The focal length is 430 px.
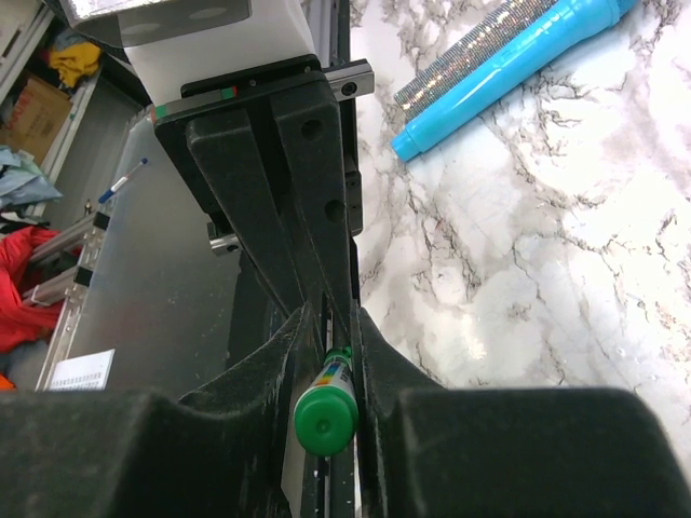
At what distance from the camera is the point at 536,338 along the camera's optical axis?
0.287m

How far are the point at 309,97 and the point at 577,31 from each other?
31.3 cm

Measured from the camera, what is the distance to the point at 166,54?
13.1 centimetres

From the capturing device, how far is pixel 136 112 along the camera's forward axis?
2508mm

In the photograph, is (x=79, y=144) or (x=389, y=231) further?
(x=79, y=144)

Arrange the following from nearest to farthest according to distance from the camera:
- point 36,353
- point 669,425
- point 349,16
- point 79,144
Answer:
point 669,425
point 349,16
point 36,353
point 79,144

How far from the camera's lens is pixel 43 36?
2.168 metres

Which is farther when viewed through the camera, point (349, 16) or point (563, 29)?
point (349, 16)

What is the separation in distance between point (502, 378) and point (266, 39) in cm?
25.2

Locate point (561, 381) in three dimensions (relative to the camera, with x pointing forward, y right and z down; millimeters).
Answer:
(267, 136, 76)

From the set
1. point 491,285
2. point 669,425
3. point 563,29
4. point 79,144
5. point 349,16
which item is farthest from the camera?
point 79,144

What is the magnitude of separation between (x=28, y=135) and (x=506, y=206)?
7.834 ft

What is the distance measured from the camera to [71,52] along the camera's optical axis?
7.142 feet

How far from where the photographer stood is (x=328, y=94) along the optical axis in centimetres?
13.9

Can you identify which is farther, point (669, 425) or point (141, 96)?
point (141, 96)

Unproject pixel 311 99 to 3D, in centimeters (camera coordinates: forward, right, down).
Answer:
(13.8, -1.2, -5.3)

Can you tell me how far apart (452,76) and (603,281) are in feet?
0.737

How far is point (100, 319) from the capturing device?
654 mm

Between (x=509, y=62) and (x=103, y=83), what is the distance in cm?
264.3

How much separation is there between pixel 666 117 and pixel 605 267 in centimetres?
12.0

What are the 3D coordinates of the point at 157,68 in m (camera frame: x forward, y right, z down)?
(0.134, -0.061, -0.062)

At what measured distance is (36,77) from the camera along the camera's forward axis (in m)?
2.061

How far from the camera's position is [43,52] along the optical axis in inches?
85.71
